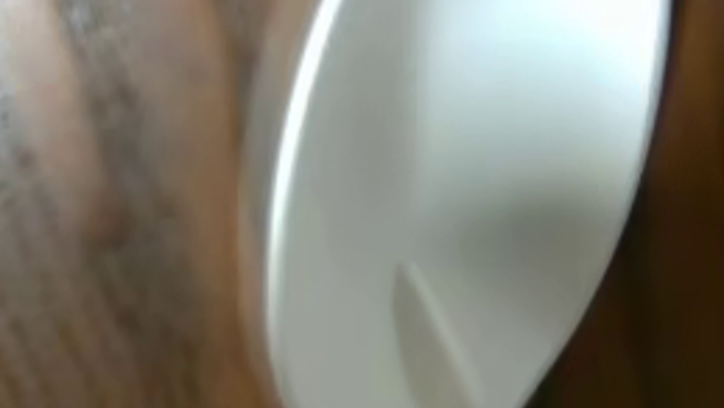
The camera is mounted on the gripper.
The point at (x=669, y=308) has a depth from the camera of 9.2 centimetres.
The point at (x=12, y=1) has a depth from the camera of 8.0 centimetres.
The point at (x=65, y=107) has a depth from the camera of 8.4 centimetres.
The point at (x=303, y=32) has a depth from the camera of 7.5 centimetres.
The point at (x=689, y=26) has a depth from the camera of 8.1 centimetres.
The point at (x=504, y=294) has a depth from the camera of 8.2 centimetres.
